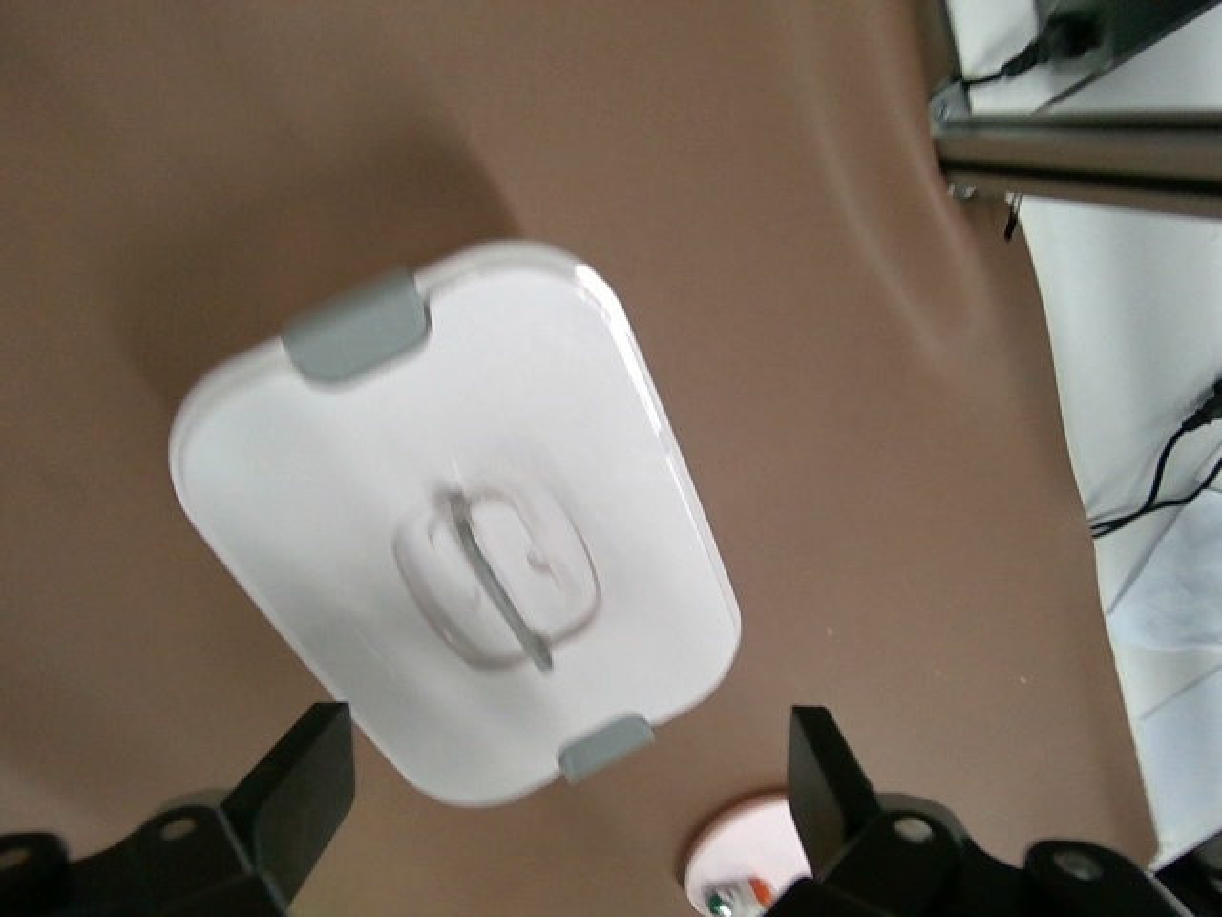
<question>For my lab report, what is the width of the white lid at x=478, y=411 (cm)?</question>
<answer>23.8</answer>
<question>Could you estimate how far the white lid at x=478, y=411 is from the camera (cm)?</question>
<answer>37.2</answer>
